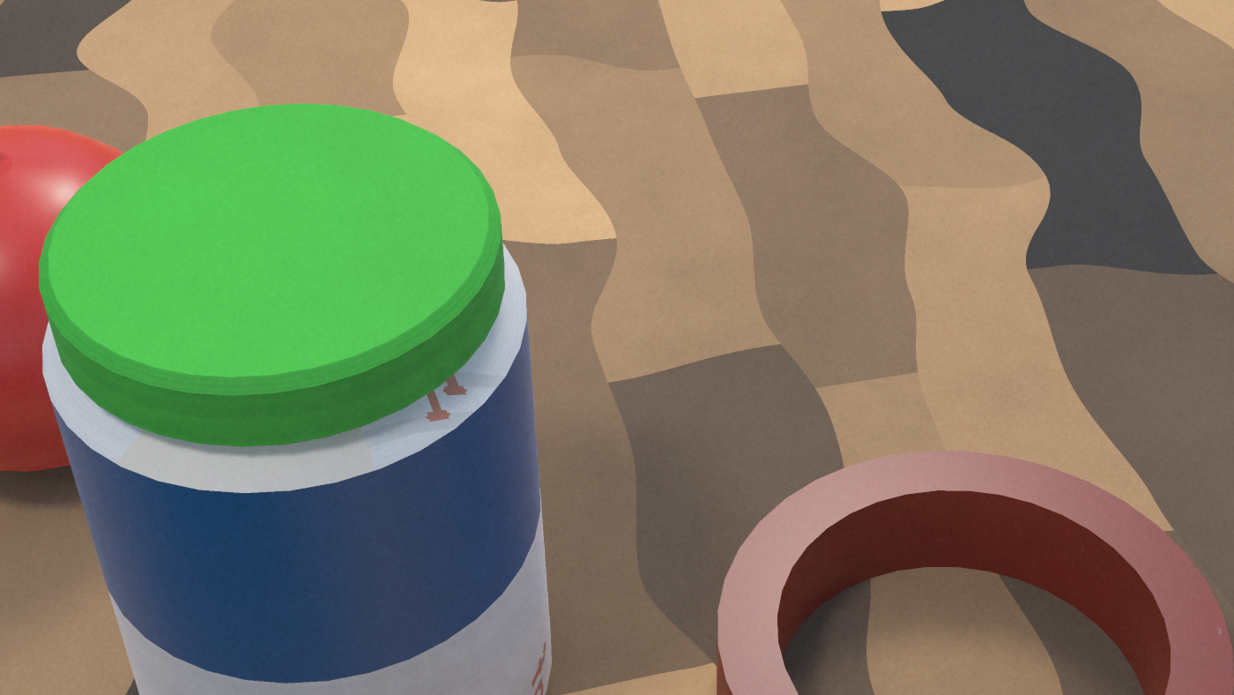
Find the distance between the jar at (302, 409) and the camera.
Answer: 300 mm
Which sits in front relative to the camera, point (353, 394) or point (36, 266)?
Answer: Point (353, 394)
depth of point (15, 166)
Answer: 417 mm
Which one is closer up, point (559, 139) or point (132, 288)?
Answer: Point (132, 288)
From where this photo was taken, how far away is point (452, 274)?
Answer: 314 mm
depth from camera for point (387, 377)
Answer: 304 mm
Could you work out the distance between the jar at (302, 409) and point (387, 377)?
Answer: 14 mm
